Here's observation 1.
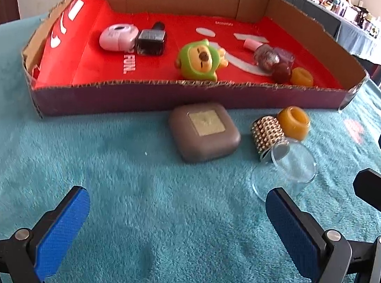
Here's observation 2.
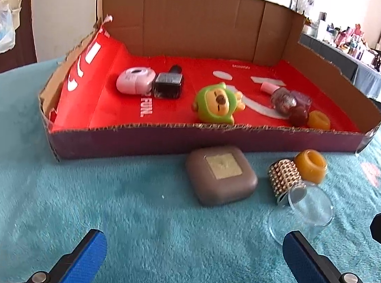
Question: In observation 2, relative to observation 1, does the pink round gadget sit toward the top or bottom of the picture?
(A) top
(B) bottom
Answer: (B)

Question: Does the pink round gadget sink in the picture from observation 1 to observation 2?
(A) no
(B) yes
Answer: (B)

